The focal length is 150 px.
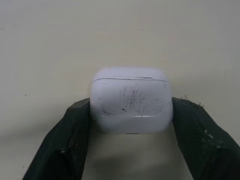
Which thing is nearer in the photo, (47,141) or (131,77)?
(47,141)

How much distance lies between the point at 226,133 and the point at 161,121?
3.2 cm

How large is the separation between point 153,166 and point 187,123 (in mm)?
37

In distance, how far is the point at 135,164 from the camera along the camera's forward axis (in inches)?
3.59

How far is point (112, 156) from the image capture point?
0.09m

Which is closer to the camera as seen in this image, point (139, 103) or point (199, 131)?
point (199, 131)

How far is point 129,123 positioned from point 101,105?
0.02 metres

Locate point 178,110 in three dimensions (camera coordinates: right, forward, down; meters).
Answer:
(0.033, 0.084, 0.011)

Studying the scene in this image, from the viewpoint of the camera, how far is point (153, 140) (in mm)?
97

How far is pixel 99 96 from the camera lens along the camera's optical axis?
0.09m

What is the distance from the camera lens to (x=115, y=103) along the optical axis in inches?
3.38

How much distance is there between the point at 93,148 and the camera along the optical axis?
0.303 feet

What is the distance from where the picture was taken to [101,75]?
0.305 feet

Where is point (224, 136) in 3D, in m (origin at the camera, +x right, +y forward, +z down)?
(0.044, 0.062, 0.019)

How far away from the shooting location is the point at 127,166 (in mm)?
90

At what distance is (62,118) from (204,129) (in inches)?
2.57
